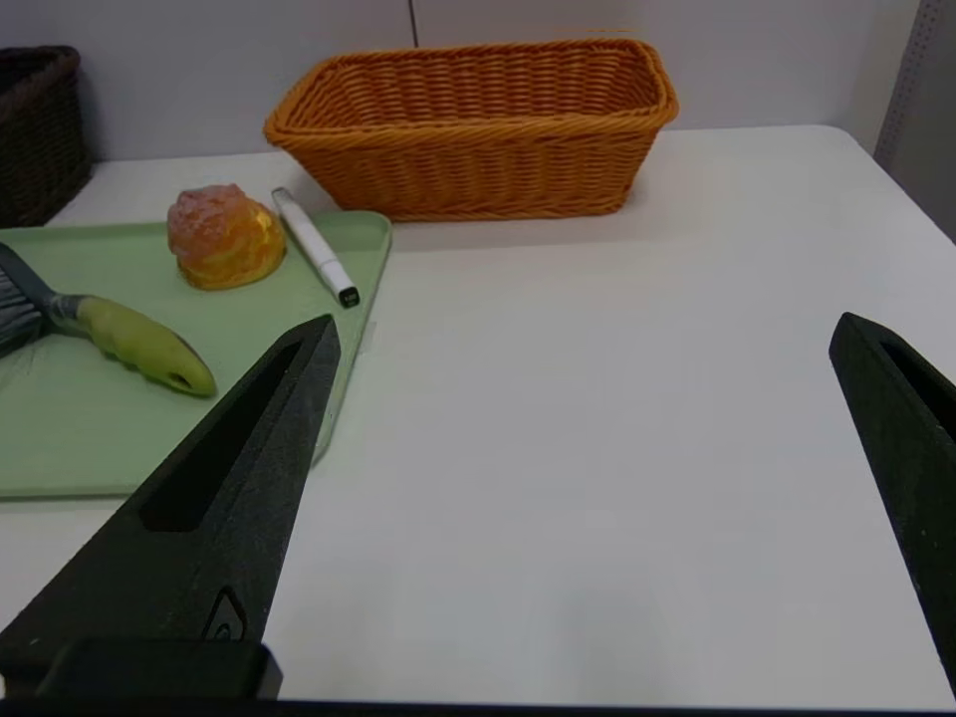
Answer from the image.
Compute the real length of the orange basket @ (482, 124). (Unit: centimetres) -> 26.6 centimetres.
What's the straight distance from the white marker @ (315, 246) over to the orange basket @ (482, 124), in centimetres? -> 14.1 centimetres.
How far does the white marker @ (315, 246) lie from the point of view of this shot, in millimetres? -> 447 millimetres.
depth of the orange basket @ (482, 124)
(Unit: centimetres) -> 42.7 centimetres.
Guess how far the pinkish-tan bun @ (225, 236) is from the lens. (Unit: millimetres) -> 428 millimetres.
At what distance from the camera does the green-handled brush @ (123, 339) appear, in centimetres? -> 37.1 centimetres.
